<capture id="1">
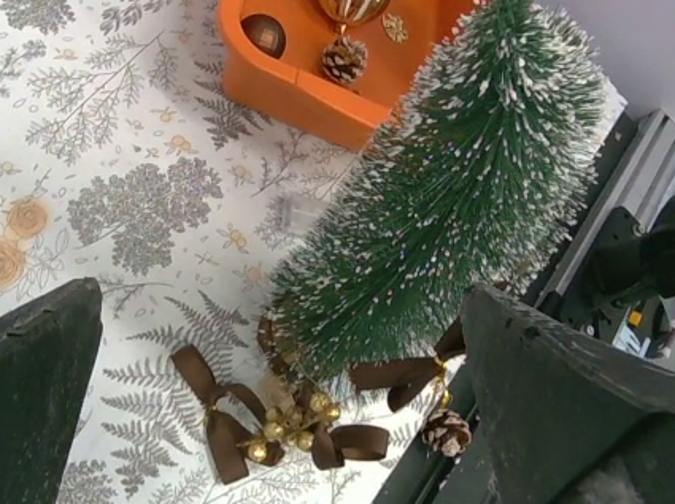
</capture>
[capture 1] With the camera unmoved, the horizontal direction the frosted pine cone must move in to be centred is left.
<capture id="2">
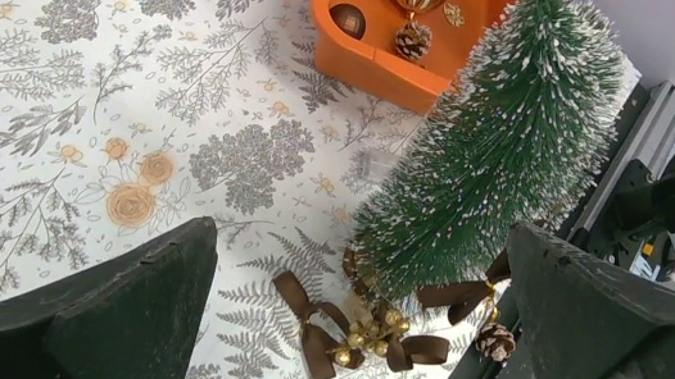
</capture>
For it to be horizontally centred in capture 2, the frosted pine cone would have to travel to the left.
